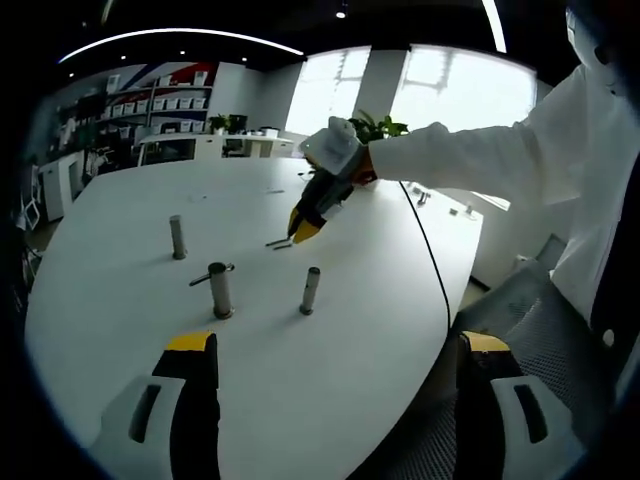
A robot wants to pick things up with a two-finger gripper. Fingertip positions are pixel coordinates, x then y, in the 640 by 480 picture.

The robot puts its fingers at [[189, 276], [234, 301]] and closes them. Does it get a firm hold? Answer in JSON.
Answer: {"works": true}

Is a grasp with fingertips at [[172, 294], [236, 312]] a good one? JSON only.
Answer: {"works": false, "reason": "slips"}

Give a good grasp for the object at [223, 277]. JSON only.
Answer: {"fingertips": [[182, 289], [245, 287]]}

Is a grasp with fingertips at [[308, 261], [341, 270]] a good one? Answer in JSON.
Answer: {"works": false, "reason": "misses"}

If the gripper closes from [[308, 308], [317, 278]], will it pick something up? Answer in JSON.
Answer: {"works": true}

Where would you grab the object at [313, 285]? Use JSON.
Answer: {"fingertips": [[291, 300], [325, 283]]}

